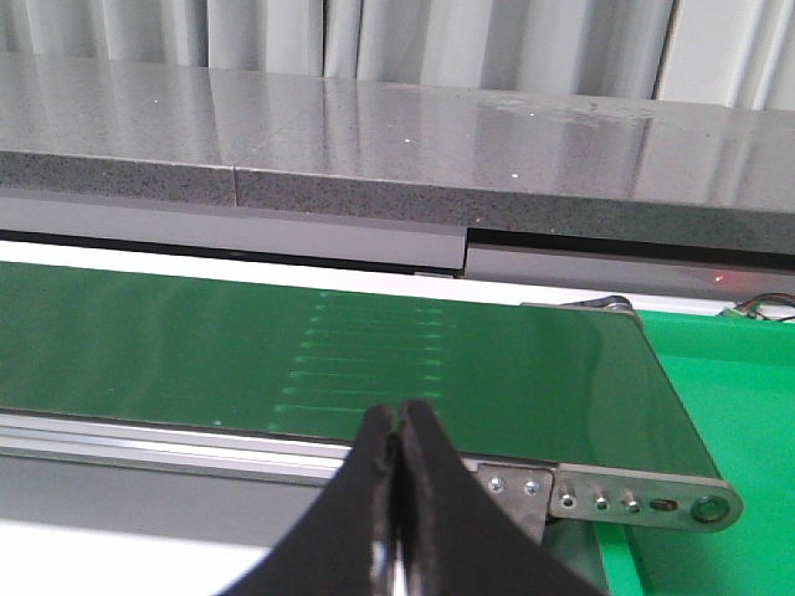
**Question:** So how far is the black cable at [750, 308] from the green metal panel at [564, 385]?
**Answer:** around 32.7 centimetres

